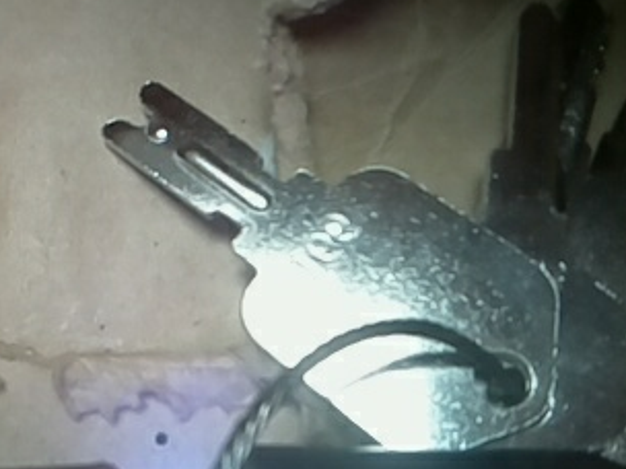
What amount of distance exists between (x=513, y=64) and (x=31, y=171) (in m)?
0.057

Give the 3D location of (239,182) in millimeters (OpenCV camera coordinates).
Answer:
(-8, -6, 77)

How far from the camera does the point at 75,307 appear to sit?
70 millimetres

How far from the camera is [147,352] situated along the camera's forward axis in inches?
2.77

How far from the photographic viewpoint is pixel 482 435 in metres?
0.073

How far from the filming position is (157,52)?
0.081 meters

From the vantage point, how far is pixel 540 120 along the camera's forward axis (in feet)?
0.273

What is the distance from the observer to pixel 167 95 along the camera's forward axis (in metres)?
0.079

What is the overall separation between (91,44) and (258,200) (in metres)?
0.028

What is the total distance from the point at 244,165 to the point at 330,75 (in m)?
0.013

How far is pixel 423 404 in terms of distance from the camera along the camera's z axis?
7.3 centimetres

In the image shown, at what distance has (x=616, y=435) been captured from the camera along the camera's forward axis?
0.075 meters

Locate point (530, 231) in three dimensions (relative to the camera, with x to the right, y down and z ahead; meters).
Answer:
(0.023, 0.000, 0.079)

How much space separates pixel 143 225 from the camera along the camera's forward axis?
7.4cm

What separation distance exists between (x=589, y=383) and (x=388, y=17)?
0.145ft

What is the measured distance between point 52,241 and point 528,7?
2.43 inches

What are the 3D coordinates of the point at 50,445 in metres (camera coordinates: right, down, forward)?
(-0.026, 0.022, 0.065)
